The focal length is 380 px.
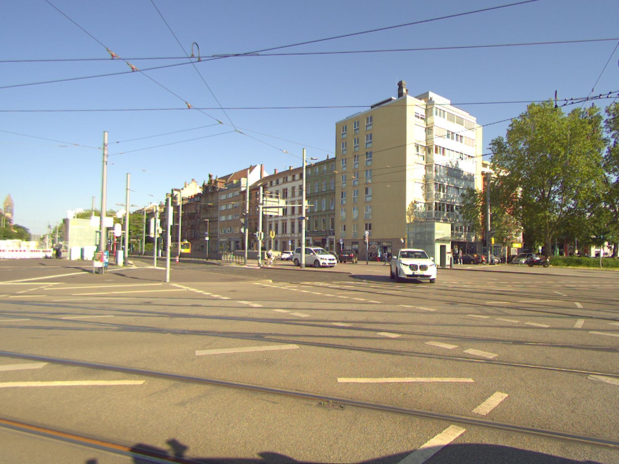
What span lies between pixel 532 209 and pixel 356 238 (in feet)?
83.0

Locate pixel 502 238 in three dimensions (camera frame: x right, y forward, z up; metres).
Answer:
(21.95, 42.06, -0.72)

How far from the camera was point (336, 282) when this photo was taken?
54.7 ft

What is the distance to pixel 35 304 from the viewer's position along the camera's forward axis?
31.7ft

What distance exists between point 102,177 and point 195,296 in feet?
46.9

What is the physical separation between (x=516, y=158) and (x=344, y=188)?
85.6 feet

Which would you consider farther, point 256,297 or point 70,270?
point 70,270

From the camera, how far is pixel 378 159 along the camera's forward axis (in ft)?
188

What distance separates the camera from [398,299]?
36.5ft

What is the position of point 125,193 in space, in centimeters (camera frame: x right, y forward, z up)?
(-1493, 3188, 300)

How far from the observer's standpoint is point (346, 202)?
62.8 metres

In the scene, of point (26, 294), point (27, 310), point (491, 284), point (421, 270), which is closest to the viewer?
point (27, 310)

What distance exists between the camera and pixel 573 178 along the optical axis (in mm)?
44422

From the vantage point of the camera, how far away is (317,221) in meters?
69.3

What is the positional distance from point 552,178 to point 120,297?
50884 mm

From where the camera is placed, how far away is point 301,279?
1812 cm

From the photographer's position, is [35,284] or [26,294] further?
[35,284]

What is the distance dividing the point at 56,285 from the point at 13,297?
3182 millimetres

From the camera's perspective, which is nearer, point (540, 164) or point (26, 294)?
point (26, 294)

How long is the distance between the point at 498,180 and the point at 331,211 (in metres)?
27.5

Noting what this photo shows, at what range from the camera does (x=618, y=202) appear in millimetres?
46310

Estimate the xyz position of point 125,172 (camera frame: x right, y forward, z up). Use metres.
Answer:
(-14.94, 32.04, 4.64)

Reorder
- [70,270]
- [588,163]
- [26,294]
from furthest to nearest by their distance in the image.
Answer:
[588,163]
[70,270]
[26,294]
